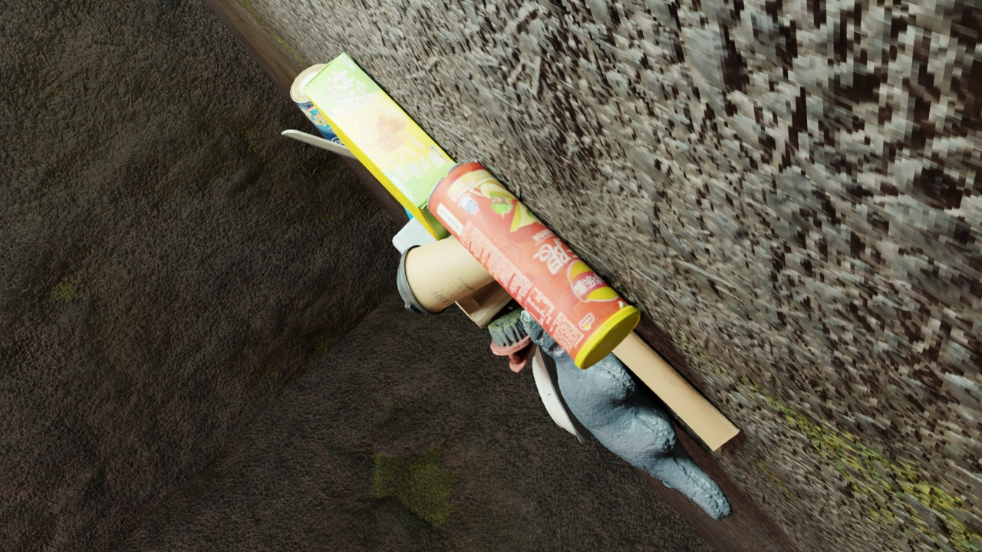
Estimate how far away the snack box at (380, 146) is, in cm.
86.1
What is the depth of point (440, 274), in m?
0.819
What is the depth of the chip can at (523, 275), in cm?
63.9
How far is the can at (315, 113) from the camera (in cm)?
105.8
